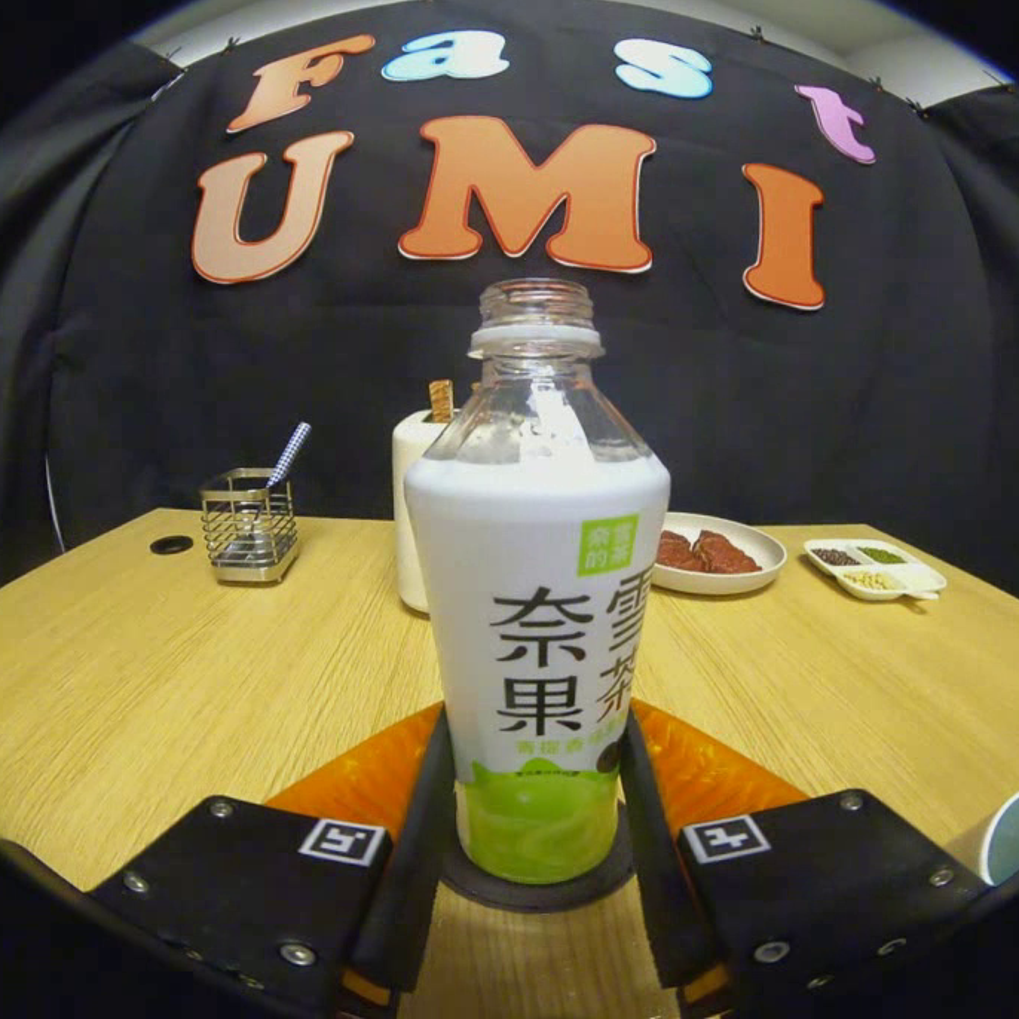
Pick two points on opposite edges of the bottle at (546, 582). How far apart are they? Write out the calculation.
Real size ≈ 4.5 cm
Endpoints: (427, 582), (649, 582)
Size in pixels = 649 - 427 = 222 px
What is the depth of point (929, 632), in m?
0.284
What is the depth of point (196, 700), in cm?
18.9
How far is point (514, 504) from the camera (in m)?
0.082
